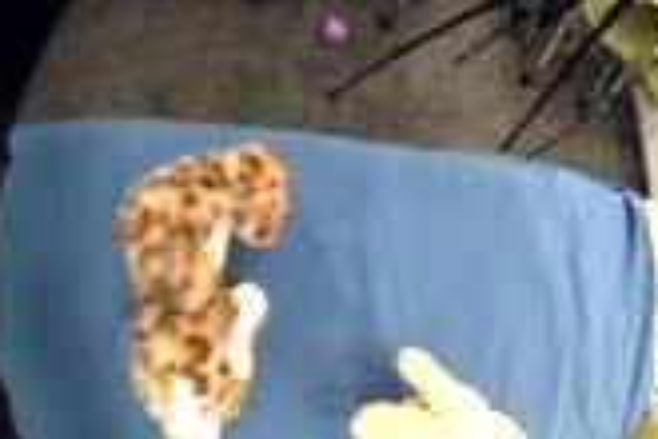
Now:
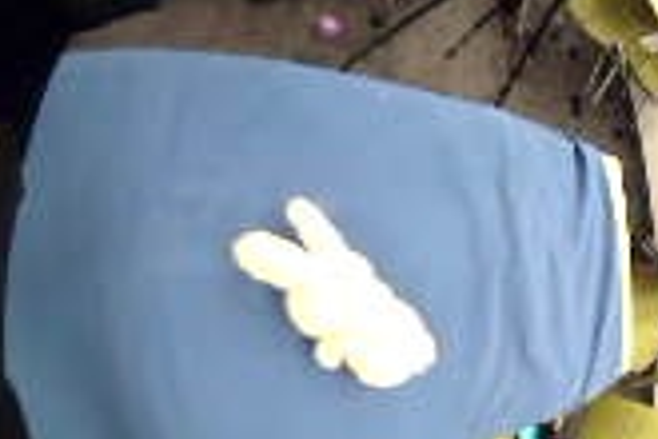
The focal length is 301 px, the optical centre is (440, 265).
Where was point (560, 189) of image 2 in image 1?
[617, 249]
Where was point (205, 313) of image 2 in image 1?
out of view
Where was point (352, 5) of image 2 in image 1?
[358, 6]
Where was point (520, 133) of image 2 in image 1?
[586, 196]
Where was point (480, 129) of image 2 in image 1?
[551, 196]
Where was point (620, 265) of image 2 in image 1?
[655, 314]
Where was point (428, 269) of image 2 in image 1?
[512, 365]
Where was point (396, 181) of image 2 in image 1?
[483, 277]
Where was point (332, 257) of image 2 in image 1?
[453, 404]
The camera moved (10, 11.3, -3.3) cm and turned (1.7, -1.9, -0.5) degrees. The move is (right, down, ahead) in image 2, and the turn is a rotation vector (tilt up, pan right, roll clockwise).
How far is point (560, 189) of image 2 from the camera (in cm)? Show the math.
Same point in image 1: (617, 249)
Lens distortion: too large to triangulate
Estimated depth ≈ 45.9 cm
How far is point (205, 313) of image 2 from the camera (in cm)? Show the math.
Same point in image 1: out of view, so can't triangulate
Estimated depth ≈ 22.3 cm
